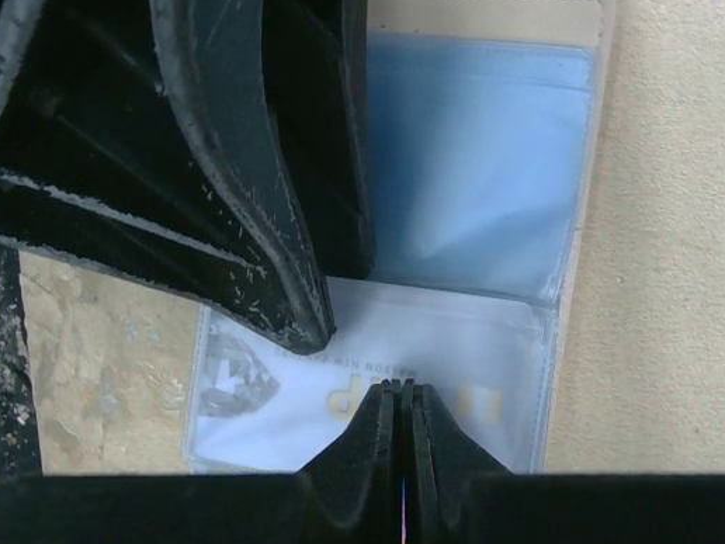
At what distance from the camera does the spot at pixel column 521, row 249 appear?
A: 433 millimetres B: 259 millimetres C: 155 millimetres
C
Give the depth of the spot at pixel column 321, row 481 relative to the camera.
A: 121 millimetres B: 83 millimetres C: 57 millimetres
B
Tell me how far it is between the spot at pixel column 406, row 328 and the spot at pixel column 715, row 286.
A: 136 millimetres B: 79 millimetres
B
